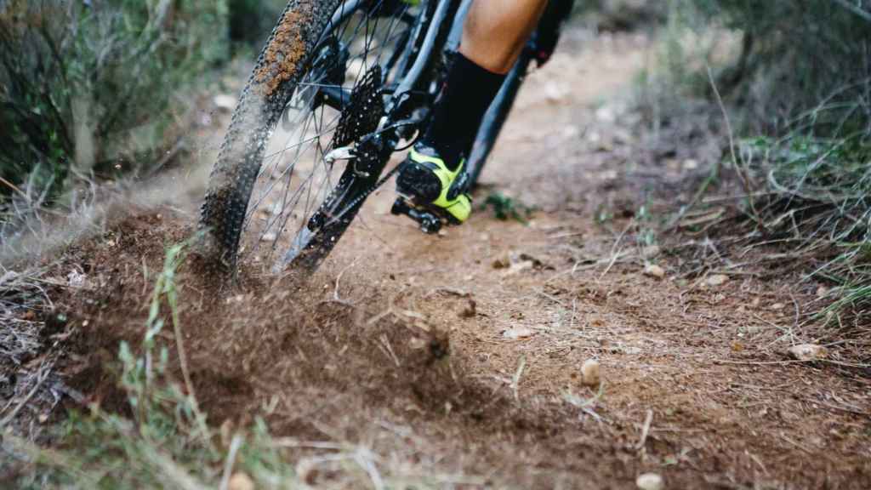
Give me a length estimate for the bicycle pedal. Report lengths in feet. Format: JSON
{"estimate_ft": 0.3}
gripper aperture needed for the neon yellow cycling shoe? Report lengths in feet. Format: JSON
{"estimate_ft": 0.3}
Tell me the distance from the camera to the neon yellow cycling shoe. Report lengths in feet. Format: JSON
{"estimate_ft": 4.0}
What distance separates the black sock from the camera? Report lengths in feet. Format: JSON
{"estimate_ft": 4.0}
